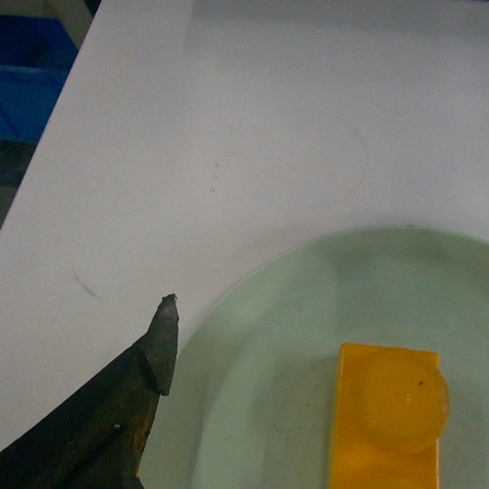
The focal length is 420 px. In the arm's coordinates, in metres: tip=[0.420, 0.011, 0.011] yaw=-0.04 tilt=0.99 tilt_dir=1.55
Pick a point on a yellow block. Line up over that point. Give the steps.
Yellow block: pixel (389, 428)
Spot straight below the gripper: (337, 384)
Gap right in the image: about 0.011 m
Gap up in the image: about -0.019 m
Image right, in the arm's axes = (cos(yaw), sin(yaw)) = (cos(-0.04), sin(-0.04)) = (0.999, -0.040)
Image up, in the arm's axes = (-sin(yaw), cos(yaw)) = (0.040, 0.999)
Move = gap right * image right + gap up * image up = 0.011 * (0.999, -0.040) + (-0.019) * (0.040, 0.999) = (0.010, -0.019) m
Goal = tip + move = (0.420, 0.011) + (0.010, -0.019) = (0.430, -0.008) m
Distance to move = sqrt(0.010^2 + (-0.019)^2) = 0.021 m
Already lined up (within 0.02 m)? 0.021 >= 0.02, so no
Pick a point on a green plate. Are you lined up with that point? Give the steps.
Green plate: pixel (267, 335)
Spot straight below the gripper: (337, 384)
Gap right in the image: about -0.027 m
Gap up in the image: about 0.019 m
Image right, in the arm's axes = (cos(yaw), sin(yaw)) = (cos(-0.04), sin(-0.04)) = (0.999, -0.040)
Image up, in the arm's axes = (-sin(yaw), cos(yaw)) = (0.040, 0.999)
Move = gap right * image right + gap up * image up = -0.027 * (0.999, -0.040) + 0.019 * (0.040, 0.999) = (-0.026, 0.020) m
Goal = tip + move = (0.420, 0.011) + (-0.026, 0.020) = (0.394, 0.031) m
Distance to move = sqrt((-0.026)^2 + 0.020^2) = 0.033 m
Lined up (within 0.02 m)? 0.033 >= 0.02, so no
